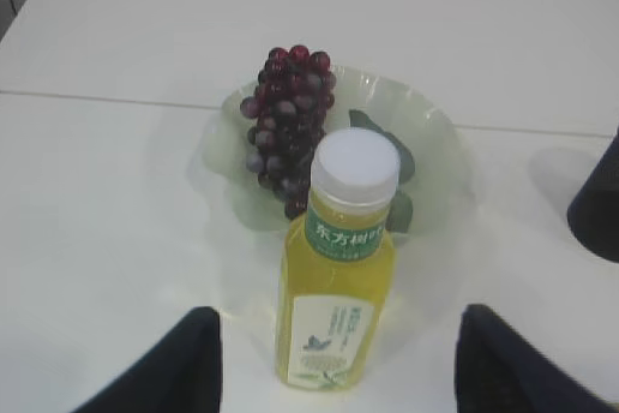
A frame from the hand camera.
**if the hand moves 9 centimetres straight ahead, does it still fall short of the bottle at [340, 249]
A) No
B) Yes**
B

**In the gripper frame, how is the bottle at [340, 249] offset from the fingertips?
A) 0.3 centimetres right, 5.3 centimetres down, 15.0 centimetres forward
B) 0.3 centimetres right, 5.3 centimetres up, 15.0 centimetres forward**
A

